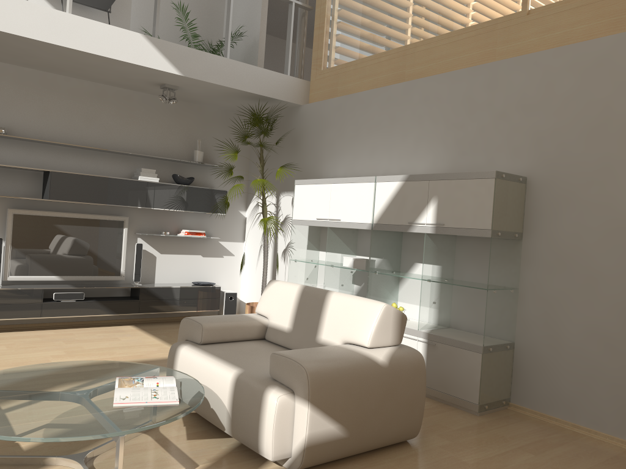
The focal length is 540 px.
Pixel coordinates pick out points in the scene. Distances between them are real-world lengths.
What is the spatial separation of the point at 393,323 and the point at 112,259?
3.98 metres

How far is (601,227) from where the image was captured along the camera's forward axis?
3.65 meters

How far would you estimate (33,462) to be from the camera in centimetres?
265

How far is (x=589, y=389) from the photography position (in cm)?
366

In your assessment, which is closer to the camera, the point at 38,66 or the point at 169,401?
the point at 169,401

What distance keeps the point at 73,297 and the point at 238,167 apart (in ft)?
8.58

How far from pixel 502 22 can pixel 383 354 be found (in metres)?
3.00

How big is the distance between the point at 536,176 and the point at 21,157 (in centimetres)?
493

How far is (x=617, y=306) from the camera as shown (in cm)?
355

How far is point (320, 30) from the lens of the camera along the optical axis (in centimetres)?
634

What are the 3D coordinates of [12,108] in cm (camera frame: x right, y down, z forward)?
(-306, -128, 551)

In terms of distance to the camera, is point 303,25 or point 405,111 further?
point 303,25

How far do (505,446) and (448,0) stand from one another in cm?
376

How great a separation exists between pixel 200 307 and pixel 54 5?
368 cm

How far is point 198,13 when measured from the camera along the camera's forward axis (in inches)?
310

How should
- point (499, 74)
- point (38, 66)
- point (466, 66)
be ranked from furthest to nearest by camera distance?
point (38, 66) → point (466, 66) → point (499, 74)

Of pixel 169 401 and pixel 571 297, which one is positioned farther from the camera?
pixel 571 297

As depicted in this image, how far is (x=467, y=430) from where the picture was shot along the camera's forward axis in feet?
11.7

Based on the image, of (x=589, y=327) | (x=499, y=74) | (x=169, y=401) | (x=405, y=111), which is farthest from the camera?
(x=405, y=111)

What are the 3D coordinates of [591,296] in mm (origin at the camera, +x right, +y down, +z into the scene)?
(1889, 421, 3678)

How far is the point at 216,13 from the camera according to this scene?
8.06 m

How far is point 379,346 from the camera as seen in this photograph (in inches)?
126

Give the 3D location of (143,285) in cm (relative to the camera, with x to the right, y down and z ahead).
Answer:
(-196, 59, 627)
